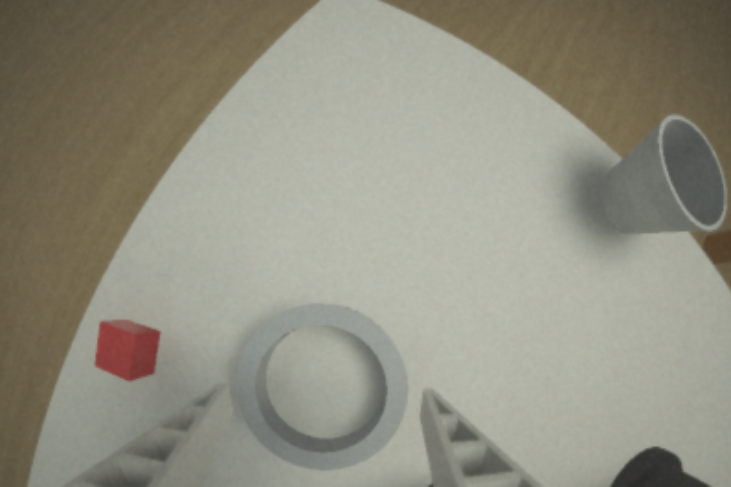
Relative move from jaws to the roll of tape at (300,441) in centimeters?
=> left by 2.3, down by 7.7, forward by 6.5
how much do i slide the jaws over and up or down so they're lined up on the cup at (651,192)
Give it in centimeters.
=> right by 18.9, up by 8.2
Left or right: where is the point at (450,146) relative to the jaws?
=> right
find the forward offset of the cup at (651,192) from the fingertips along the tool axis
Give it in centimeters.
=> 6.8
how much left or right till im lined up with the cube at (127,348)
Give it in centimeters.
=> left by 13.2
